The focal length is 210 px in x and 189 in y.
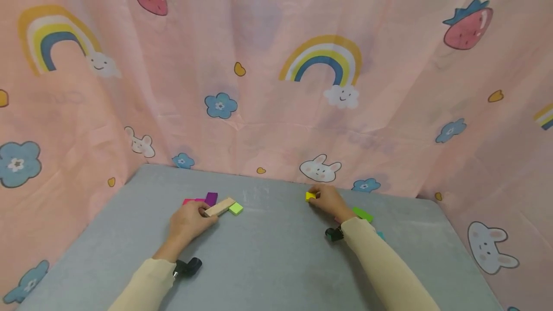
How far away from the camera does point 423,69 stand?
447mm

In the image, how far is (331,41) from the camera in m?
0.43

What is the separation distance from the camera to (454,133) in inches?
21.79

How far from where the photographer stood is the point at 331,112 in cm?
53.6

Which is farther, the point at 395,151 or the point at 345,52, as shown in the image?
the point at 395,151

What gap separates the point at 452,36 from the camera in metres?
0.40

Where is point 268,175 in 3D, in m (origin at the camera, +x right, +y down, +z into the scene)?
(-0.001, 0.076, 0.707)

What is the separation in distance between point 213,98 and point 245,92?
0.09m

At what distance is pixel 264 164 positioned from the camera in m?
0.69

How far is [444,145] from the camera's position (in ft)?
1.91

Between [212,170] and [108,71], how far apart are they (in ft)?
1.33

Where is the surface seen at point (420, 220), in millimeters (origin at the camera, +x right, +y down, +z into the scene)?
(455, 216, 628)

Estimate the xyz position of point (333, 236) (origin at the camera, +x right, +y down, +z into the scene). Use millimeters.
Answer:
(160, 222, 515)

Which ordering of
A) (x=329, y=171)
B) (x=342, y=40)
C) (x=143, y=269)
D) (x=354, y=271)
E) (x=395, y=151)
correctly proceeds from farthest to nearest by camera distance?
(x=329, y=171), (x=395, y=151), (x=354, y=271), (x=342, y=40), (x=143, y=269)

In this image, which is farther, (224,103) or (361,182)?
(361,182)

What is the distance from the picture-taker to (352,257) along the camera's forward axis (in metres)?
0.53

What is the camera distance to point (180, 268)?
433 millimetres

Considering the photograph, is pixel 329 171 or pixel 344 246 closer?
pixel 344 246

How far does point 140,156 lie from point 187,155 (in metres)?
0.16

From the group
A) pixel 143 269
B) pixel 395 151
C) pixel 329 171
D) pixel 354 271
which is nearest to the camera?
pixel 143 269

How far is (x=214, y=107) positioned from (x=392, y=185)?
0.61 meters

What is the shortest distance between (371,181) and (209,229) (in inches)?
20.29

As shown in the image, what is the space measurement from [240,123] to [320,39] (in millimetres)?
291
